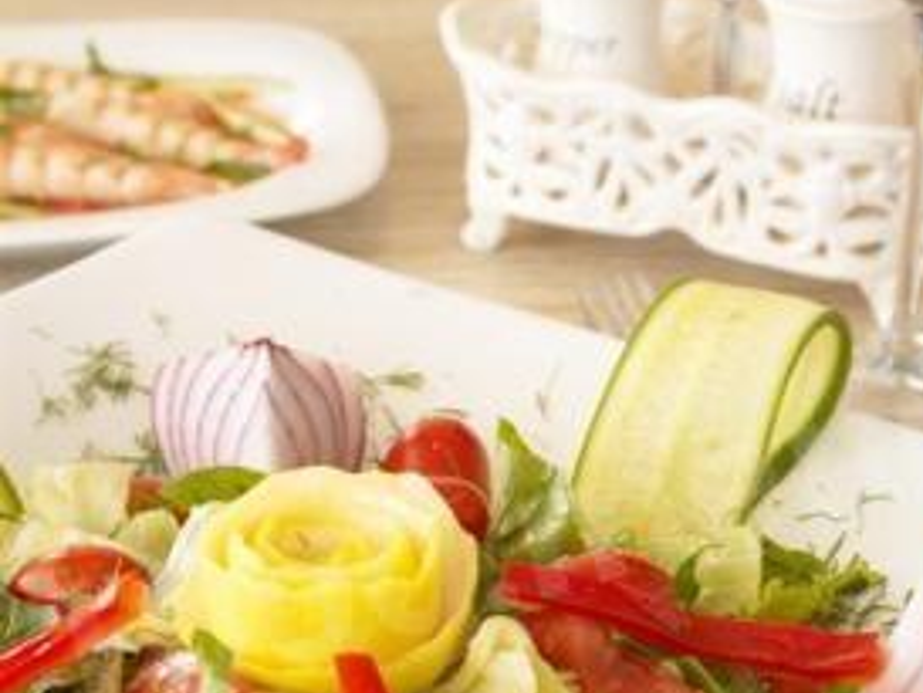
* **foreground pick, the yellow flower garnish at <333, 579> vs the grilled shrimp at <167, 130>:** the yellow flower garnish
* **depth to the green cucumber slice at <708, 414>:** 89.9 cm
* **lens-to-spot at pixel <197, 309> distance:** 96.6 cm
